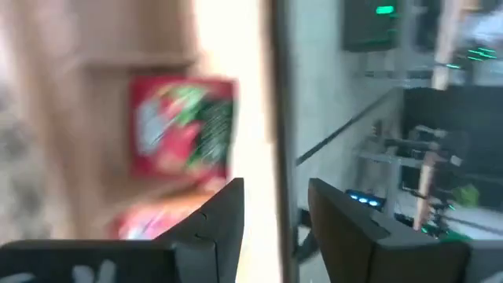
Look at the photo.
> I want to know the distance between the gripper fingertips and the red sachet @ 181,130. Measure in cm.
6.2cm
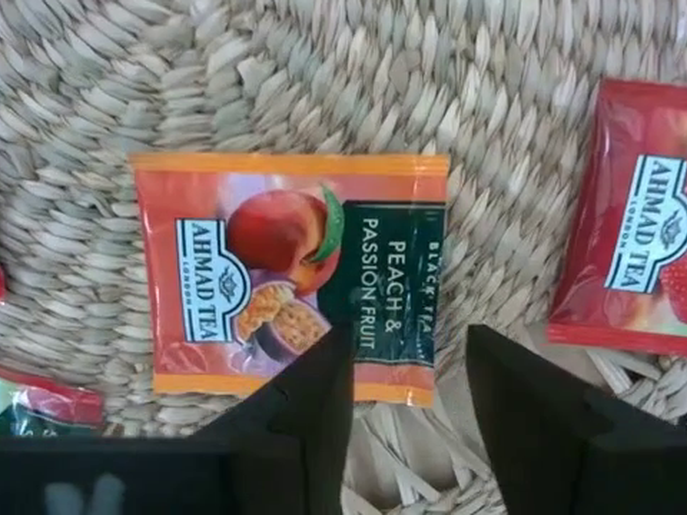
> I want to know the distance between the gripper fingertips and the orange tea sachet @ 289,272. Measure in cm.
3.6cm
